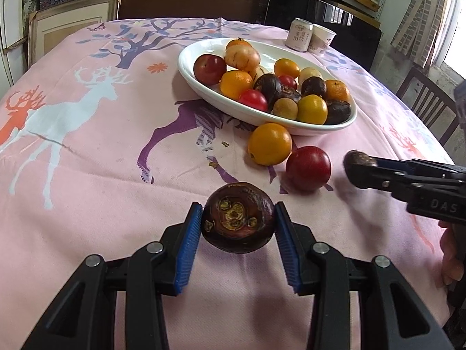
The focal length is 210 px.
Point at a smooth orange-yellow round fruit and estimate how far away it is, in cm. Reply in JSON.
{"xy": [269, 144], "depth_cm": 17.2}
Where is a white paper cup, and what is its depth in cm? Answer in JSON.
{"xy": [321, 39], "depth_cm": 49.4}
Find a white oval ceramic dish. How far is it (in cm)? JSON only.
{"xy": [216, 46], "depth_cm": 31.9}
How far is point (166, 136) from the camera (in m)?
0.192
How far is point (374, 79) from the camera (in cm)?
47.6
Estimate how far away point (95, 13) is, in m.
0.773
